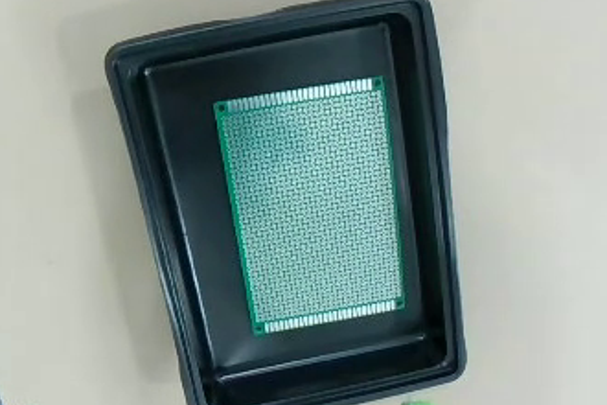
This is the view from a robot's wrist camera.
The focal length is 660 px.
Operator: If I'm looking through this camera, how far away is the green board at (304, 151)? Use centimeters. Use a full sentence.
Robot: The distance between the lens and the green board at (304, 151) is 30.4 cm.
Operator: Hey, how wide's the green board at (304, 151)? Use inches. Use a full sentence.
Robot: The green board at (304, 151) has a width of 3.1 in.
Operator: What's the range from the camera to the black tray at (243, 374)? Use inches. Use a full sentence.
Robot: The black tray at (243, 374) is at a depth of 13.2 in.
